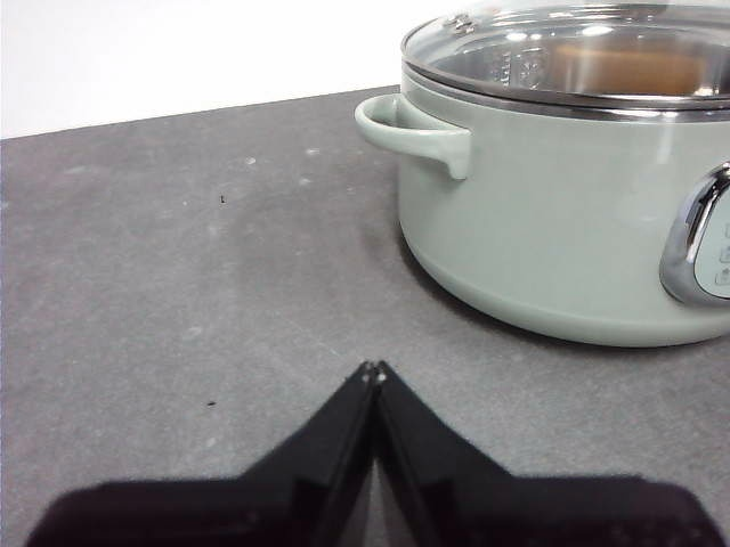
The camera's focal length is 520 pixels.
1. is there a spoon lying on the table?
no, there isn't one
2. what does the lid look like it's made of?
it looks like clear glass with a shiny metal rim.
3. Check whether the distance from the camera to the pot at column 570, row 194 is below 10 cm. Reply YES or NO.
NO
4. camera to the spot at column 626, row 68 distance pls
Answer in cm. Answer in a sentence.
The depth of the spot at column 626, row 68 is 37.3 cm.
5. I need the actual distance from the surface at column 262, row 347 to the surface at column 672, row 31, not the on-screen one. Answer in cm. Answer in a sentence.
In the real scene, the surface at column 262, row 347 and the surface at column 672, row 31 are separated by 34.5 cm, point to point.
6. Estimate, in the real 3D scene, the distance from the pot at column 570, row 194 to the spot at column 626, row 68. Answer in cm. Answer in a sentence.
From the pot at column 570, row 194 to the spot at column 626, row 68 it is 21.3 cm.
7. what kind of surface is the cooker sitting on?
a dull grey tabletop or counter
